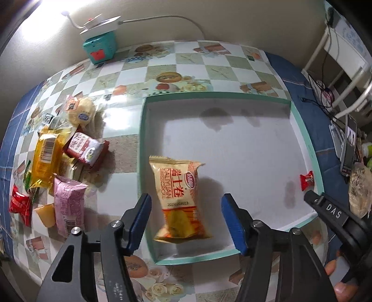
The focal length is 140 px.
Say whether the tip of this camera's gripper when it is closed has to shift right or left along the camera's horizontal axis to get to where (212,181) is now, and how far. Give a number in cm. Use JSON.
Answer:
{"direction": "right", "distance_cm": 3.7}

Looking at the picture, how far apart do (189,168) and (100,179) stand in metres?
0.137

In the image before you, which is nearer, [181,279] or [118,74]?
[181,279]

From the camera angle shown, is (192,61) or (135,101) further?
(192,61)

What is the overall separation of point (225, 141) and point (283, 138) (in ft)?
0.408

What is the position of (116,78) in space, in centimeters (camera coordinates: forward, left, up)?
(26.2, 15.6, 18.5)

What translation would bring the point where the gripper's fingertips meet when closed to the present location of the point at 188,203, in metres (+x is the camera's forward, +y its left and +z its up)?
(0.015, -0.004, -0.011)

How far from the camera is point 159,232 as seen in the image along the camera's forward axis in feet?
0.468

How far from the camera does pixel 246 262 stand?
15.4 cm

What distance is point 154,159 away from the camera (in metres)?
0.169

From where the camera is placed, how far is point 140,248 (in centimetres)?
16.1

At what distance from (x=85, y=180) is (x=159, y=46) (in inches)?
15.26

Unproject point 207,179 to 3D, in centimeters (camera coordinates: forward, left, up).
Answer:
(19.4, -3.1, -2.8)

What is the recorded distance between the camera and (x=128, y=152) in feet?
0.673

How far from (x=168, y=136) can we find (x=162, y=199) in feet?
0.338

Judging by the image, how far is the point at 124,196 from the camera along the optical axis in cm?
18.4

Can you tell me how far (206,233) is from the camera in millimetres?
149

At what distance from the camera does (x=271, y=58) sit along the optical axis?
33.5 cm

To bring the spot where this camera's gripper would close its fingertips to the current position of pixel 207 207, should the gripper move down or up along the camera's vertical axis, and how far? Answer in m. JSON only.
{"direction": "down", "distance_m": 0.029}

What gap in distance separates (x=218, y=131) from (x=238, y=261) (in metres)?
0.201

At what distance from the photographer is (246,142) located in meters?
0.216

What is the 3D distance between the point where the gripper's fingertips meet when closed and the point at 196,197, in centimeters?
2.3

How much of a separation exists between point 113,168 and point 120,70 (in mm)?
248

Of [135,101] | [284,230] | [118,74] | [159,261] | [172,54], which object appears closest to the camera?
[159,261]

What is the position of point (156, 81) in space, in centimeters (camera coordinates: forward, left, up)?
(25.7, 5.9, 16.0)

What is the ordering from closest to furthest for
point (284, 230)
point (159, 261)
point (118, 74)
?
point (159, 261) → point (284, 230) → point (118, 74)

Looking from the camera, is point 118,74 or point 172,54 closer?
point 118,74
